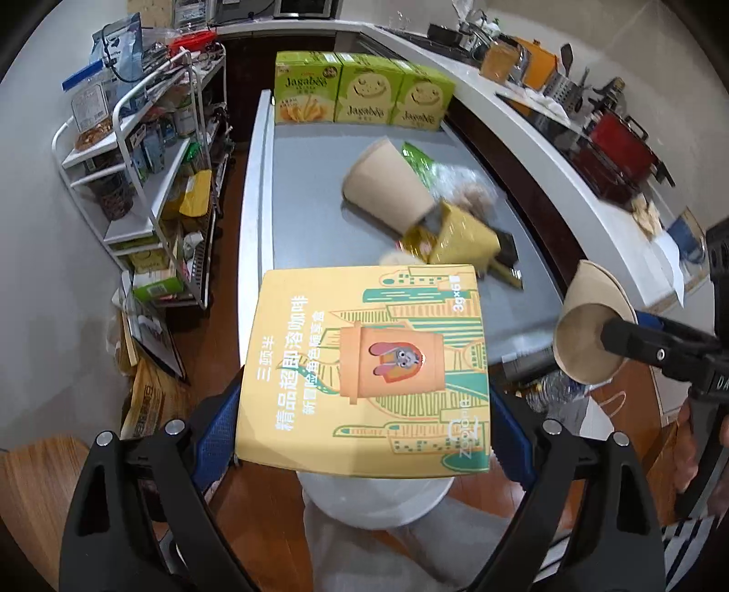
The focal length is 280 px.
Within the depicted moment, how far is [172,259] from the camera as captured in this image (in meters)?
0.614

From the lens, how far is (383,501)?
1.334 feet

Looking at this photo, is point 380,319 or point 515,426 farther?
point 380,319

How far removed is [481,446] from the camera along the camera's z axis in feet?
0.229

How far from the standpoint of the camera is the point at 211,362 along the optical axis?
2.799 feet

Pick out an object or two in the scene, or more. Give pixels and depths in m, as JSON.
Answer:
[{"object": "flat yellow coffee box", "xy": [364, 373], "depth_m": 0.085}, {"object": "gold wrapper", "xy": [460, 237], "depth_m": 0.259}, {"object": "grey table", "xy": [296, 218], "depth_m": 0.292}]

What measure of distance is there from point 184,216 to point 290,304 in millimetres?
881

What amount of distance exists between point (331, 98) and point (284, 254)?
0.987 feet

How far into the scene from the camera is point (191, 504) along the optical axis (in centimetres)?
4.0

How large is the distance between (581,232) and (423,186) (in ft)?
0.647

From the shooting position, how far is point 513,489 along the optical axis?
79.5cm

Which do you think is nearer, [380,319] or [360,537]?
[380,319]

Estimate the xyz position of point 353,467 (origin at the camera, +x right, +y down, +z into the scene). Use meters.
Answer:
(-0.002, 0.050, 0.072)

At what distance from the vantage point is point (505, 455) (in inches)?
2.77

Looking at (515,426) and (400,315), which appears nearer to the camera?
(515,426)

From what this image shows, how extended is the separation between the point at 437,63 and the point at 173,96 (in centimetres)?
72.4

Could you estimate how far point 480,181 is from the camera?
287 mm

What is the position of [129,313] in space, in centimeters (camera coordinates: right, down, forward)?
(-58.9, 4.0, 52.8)
